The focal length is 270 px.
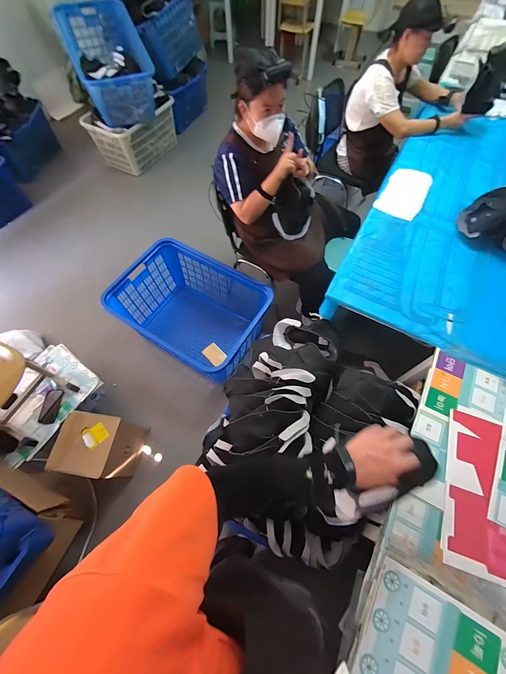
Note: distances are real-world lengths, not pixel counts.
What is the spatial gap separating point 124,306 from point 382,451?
1.57 m

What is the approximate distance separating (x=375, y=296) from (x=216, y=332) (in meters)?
1.06

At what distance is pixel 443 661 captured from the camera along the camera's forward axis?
1.933ft

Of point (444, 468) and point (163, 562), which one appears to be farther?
point (444, 468)

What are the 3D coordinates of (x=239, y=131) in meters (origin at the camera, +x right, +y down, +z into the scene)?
(-0.058, -0.909, 1.190)

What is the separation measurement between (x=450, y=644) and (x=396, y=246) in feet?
3.97

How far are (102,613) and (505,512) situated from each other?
973mm

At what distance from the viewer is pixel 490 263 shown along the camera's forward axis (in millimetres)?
1084

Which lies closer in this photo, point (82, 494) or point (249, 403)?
point (249, 403)

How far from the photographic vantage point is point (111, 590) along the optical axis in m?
0.18

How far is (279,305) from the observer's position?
72.14 inches

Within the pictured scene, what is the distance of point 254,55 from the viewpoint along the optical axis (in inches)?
38.09

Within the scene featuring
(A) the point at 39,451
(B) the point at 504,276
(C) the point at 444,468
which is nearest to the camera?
(C) the point at 444,468

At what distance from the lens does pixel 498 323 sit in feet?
3.13

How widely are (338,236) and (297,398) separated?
1.09 m

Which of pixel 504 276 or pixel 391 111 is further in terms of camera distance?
pixel 391 111

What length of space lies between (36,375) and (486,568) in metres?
1.85

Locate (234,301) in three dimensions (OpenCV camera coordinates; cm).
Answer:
(-12.4, -24.2, 183.8)

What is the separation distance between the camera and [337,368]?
104.2 cm

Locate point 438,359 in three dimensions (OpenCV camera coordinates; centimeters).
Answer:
(62.1, 7.5, 90.0)

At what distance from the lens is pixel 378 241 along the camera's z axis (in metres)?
1.15

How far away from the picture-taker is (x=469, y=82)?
4.331 feet

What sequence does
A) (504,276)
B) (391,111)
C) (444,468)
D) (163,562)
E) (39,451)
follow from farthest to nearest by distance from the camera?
(391,111), (39,451), (504,276), (444,468), (163,562)
